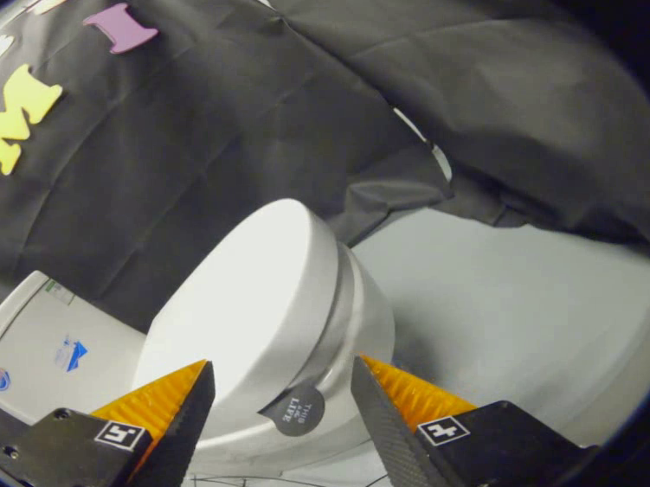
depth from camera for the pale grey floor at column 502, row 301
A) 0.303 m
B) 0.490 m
B) 0.490 m
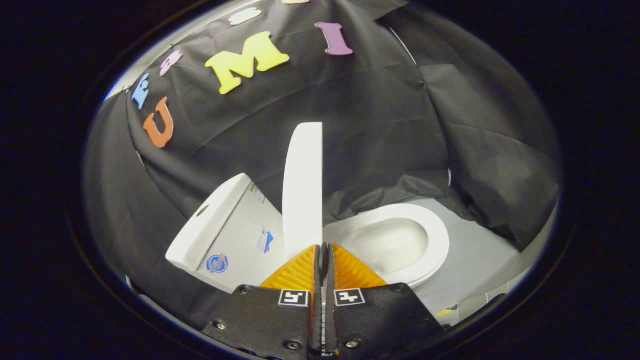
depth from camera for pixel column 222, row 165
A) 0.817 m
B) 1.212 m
A) 0.817 m
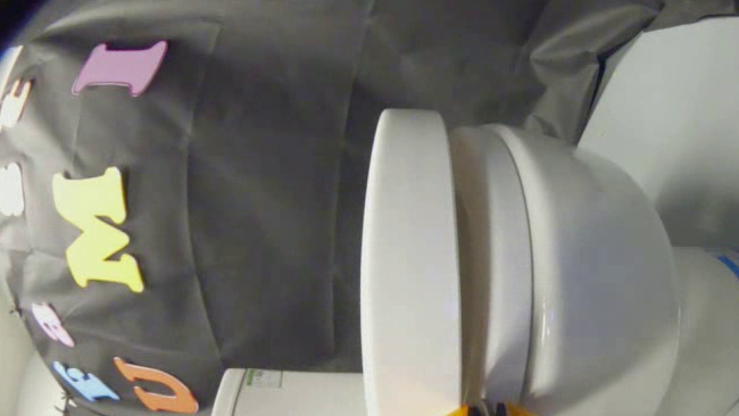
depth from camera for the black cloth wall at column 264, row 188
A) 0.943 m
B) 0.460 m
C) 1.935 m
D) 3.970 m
A) 0.943 m
